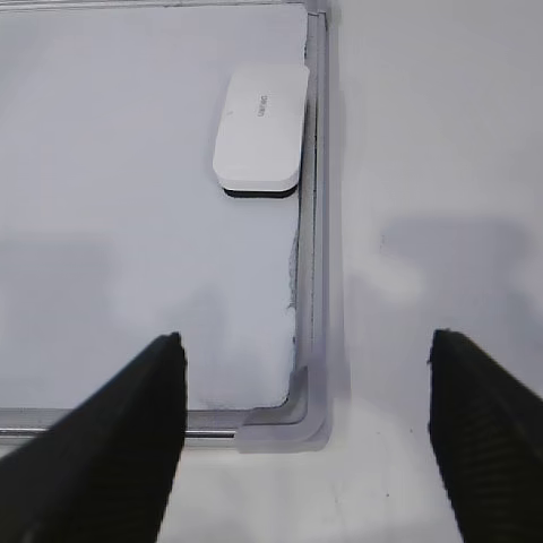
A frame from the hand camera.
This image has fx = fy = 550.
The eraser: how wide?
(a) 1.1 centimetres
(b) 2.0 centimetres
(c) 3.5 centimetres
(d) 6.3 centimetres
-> (d)
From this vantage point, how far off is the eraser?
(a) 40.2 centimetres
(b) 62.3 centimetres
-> (a)
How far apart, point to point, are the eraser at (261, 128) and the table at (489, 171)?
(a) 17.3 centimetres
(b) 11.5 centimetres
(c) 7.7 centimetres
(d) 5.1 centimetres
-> (a)
